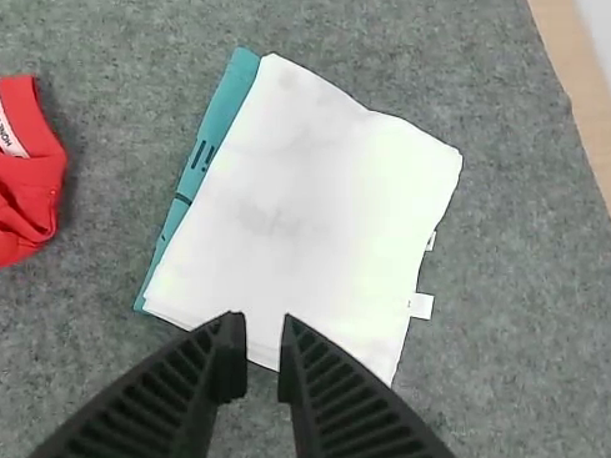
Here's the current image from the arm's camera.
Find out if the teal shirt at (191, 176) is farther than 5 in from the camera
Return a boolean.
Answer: True
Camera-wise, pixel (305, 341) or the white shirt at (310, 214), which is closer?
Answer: The nearer one is pixel (305, 341).
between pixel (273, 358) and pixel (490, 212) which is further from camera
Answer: I think pixel (490, 212).
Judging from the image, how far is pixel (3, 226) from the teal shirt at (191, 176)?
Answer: Best guess: 4.0 in.
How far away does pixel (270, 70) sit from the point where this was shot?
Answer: I'd say 12.6 in.
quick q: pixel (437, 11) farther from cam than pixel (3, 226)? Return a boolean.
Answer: True
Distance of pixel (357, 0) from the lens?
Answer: Maybe 16.4 in.
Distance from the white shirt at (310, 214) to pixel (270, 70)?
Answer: Straight line: 3.3 in.
